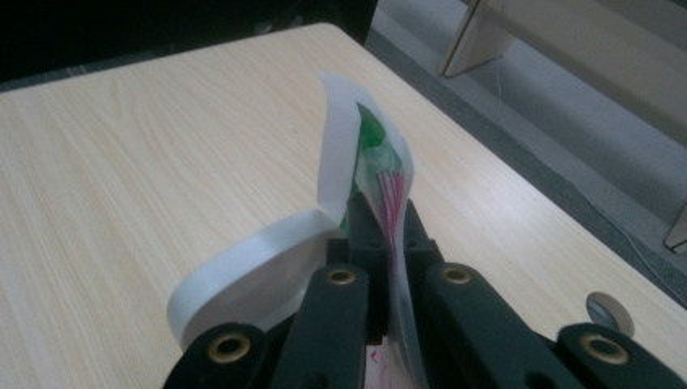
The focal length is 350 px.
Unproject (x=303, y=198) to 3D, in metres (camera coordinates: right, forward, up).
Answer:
(-0.039, 0.353, -0.004)

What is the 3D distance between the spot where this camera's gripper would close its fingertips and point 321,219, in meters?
0.02

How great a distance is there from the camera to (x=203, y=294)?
0.352 feet

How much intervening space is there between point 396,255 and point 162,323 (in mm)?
245

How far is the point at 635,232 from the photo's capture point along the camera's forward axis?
54.37 inches

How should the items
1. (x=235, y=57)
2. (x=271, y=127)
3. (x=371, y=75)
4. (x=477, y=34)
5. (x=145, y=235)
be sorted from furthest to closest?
(x=477, y=34) > (x=371, y=75) > (x=235, y=57) > (x=271, y=127) > (x=145, y=235)

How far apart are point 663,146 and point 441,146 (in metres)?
2.05

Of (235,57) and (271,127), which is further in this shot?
(235,57)

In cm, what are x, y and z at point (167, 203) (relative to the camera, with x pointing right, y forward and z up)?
(-15.9, 31.9, -0.8)

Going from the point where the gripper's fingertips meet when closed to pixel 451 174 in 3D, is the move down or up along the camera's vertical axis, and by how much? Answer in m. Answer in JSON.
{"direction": "up", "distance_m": 0.030}

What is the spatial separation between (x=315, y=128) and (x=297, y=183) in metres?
0.09

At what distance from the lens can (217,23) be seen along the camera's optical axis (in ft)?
2.64

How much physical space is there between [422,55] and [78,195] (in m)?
1.81

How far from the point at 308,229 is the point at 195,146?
0.29 metres

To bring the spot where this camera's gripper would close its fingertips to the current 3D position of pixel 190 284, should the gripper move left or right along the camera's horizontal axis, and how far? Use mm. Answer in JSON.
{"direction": "left", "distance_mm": 56}

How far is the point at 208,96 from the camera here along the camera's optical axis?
409 millimetres

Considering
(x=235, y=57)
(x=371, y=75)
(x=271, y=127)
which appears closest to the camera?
(x=271, y=127)

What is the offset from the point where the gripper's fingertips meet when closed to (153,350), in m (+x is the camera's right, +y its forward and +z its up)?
(-0.144, 0.136, -0.105)

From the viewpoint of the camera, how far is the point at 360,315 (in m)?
0.06

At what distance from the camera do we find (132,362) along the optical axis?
0.24m

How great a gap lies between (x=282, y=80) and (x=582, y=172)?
1565mm

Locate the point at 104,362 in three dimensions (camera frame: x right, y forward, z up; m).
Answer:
(-0.163, 0.239, -0.115)

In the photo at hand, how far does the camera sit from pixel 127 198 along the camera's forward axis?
0.31 metres

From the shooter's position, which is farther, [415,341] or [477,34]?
[477,34]

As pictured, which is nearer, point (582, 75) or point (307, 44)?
point (307, 44)

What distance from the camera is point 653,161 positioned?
170.9 centimetres

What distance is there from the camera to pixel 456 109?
1613 mm
